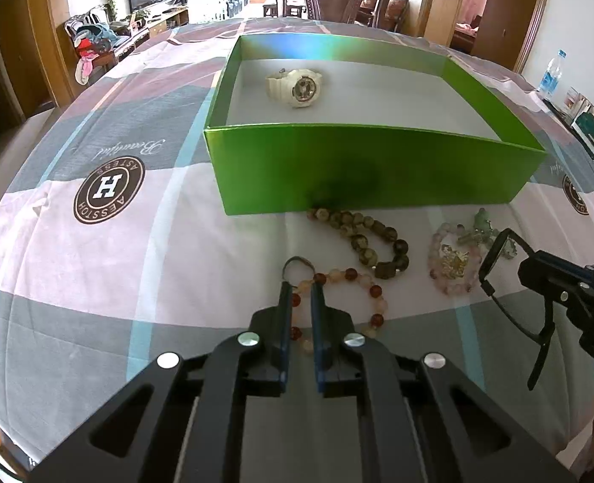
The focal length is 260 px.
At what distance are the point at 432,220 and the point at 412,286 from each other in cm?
6.2

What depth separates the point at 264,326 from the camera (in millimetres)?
91

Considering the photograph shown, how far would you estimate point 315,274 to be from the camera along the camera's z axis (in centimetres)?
16.0

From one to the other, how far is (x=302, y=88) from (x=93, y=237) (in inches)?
9.57

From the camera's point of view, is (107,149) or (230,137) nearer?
(230,137)

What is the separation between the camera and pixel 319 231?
0.18m

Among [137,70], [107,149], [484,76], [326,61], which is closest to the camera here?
[107,149]

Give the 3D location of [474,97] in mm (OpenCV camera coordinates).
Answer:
(211, -166, 221)

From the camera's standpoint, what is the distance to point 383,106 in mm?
270

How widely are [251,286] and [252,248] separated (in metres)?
0.03

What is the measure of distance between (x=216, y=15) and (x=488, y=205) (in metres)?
5.02

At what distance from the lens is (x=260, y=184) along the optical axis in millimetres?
154

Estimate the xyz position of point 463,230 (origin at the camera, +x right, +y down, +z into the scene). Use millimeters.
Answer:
(136, -7, 183)

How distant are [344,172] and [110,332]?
0.597 feet

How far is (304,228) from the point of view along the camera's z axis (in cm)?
17.8

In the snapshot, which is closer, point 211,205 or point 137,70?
point 211,205

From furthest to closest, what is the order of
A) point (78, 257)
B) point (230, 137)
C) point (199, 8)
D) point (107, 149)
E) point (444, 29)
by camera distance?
point (199, 8) → point (444, 29) → point (107, 149) → point (78, 257) → point (230, 137)

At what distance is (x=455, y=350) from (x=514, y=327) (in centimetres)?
6.4

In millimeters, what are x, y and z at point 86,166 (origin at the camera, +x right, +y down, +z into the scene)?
(-228, -76, 205)

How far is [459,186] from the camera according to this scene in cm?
17.4

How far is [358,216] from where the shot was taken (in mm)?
176

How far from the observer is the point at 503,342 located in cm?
13.5

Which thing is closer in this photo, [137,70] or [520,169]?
[520,169]
